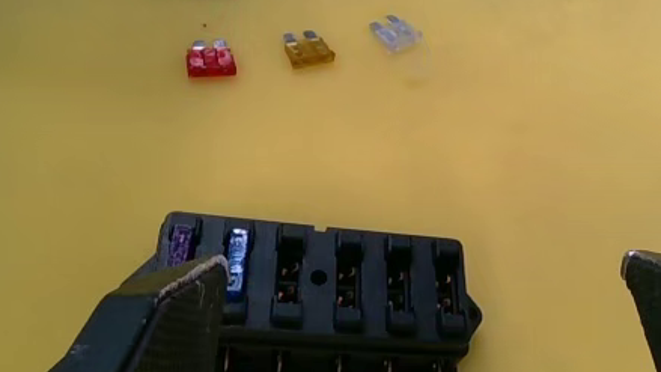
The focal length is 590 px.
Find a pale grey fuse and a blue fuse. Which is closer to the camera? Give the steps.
Pale grey fuse: pixel (393, 32), depth ≈ 25.7 cm
Blue fuse: pixel (237, 249), depth ≈ 16.6 cm
Depths: 16.6 < 25.7
Closer to the camera: blue fuse
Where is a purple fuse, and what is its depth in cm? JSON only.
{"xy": [182, 241], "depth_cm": 16.8}
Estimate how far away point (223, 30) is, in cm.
24.3
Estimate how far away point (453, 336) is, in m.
0.166
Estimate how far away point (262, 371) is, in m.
0.164
